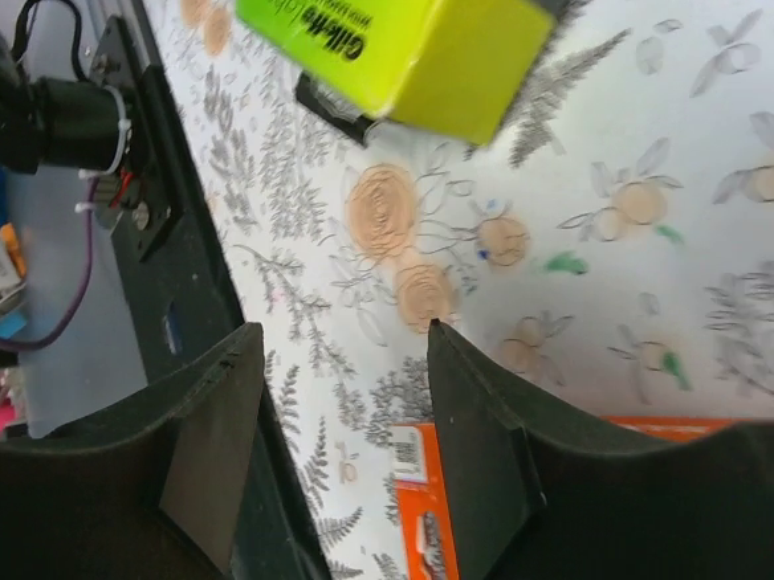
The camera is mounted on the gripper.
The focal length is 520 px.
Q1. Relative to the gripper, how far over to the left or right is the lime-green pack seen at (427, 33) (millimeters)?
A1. 21 millimeters right

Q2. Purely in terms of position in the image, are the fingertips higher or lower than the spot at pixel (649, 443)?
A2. higher

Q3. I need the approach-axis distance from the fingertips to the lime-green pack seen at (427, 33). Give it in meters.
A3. 0.053 meters

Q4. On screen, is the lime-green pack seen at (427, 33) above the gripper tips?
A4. yes

